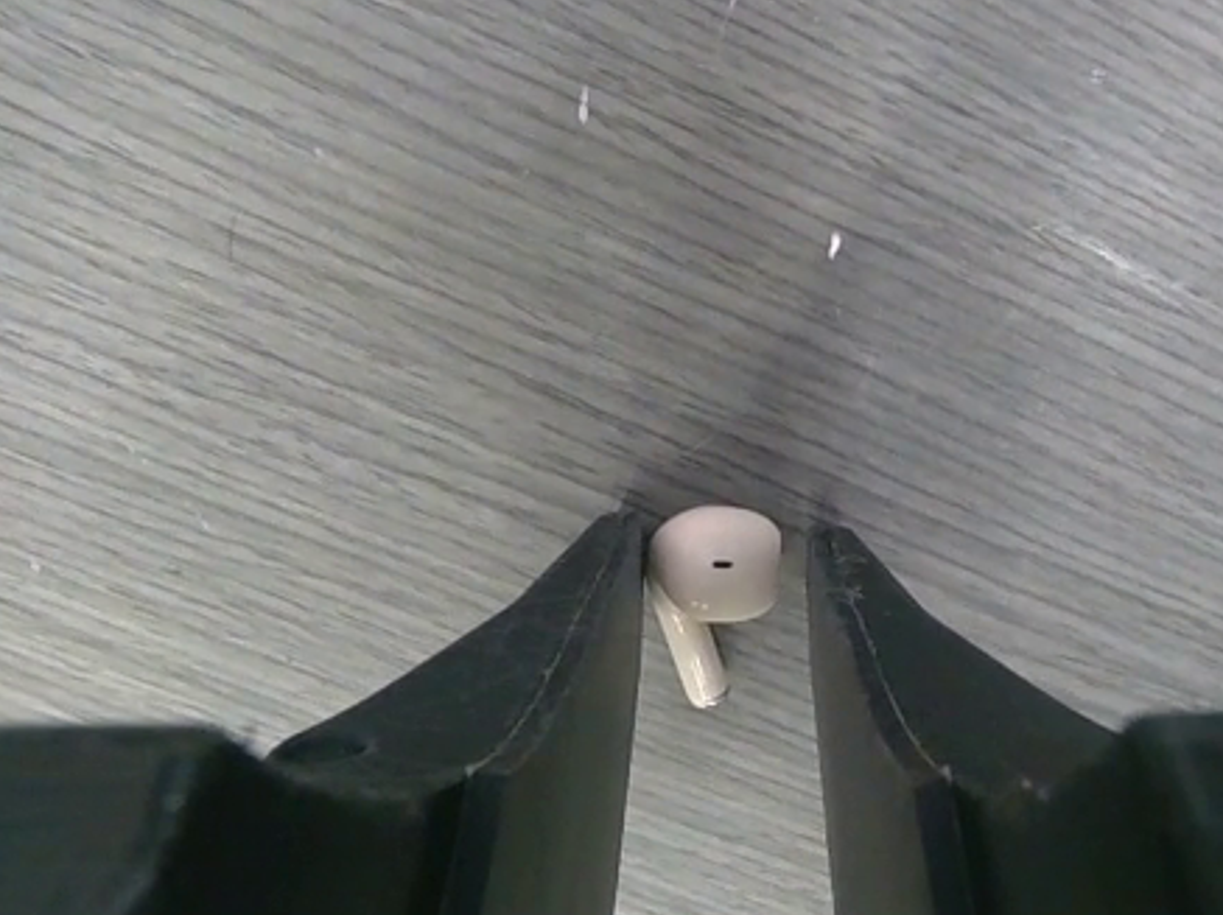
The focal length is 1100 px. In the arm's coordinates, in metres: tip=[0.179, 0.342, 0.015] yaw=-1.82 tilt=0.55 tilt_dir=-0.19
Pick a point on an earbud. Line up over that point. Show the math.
Earbud: pixel (715, 558)
Spot straight below the gripper: (719, 550)
Gap right in the image ~ 0.000 m
Gap up in the image ~ 0.001 m
Image right, in the arm's axes = (cos(yaw), sin(yaw)) = (cos(-1.82), sin(-1.82)) = (-0.247, -0.969)
Image up, in the arm's axes = (-sin(yaw), cos(yaw)) = (0.969, -0.247)
Move = gap right * image right + gap up * image up = 0.000 * (-0.247, -0.969) + 0.001 * (0.969, -0.247) = (0.001, 0.000) m
Target = tip + move = (0.179, 0.342) + (0.001, 0.000) = (0.180, 0.342) m
Distance to move = sqrt(0.001**2 + 0.000**2) = 0.001 m
Lined up before moving (within 0.02 m)? 0.001 < 0.02, so yes
